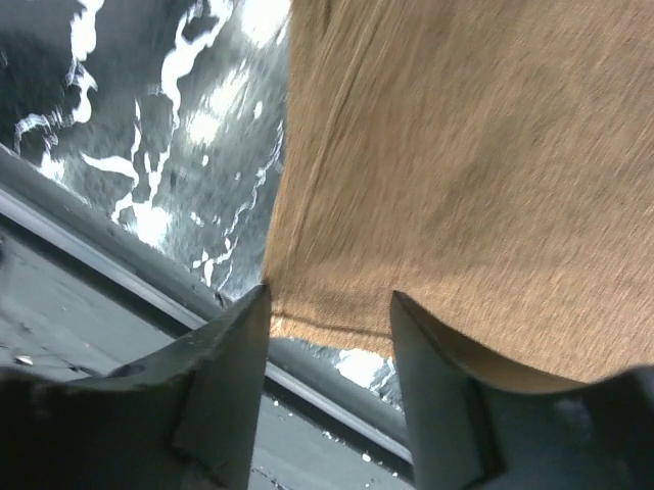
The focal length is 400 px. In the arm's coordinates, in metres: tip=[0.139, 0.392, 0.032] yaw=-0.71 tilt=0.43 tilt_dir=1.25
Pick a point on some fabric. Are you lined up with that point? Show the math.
Fabric: pixel (468, 173)
Where the gripper would land: (333, 278)
Error right in the image: about 0.046 m
Error up in the image: about 0.046 m
Image right, in the arm's axes = (cos(yaw), sin(yaw)) = (cos(-0.71), sin(-0.71)) = (0.758, -0.652)
Image up, in the arm's axes = (-sin(yaw), cos(yaw)) = (0.652, 0.758)
Move = error right * image right + error up * image up = 0.046 * (0.758, -0.652) + 0.046 * (0.652, 0.758) = (0.065, 0.005) m
Target = tip + move = (0.139, 0.392) + (0.065, 0.005) = (0.204, 0.397) m
Length of the move = sqrt(0.065^2 + 0.005^2) = 0.065 m
Lined up (within 0.02 m)? 0.065 >= 0.02, so no
